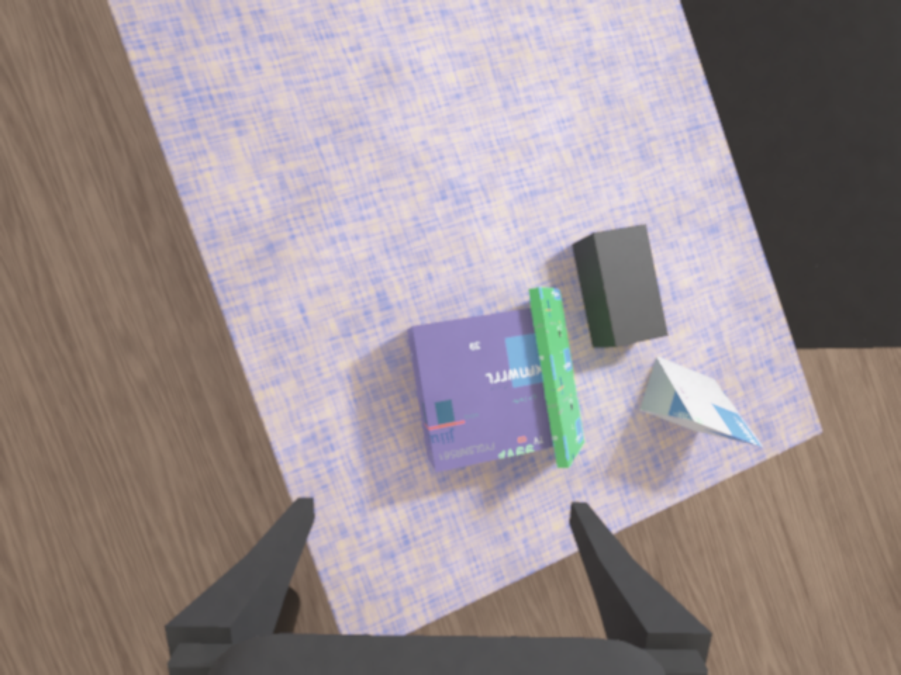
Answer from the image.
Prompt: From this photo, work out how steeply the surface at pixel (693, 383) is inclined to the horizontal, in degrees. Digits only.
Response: 53

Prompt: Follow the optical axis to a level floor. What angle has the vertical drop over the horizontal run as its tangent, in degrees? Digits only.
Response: 79

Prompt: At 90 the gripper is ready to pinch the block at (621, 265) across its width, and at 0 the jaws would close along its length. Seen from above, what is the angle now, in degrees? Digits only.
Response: 77

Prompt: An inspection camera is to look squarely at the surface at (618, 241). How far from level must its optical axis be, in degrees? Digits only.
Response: 90

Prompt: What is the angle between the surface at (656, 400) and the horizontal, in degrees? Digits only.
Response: 90

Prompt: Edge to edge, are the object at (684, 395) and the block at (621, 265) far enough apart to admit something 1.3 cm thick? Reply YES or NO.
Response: YES

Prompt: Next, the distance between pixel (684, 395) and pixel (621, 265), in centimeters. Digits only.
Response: 13.5

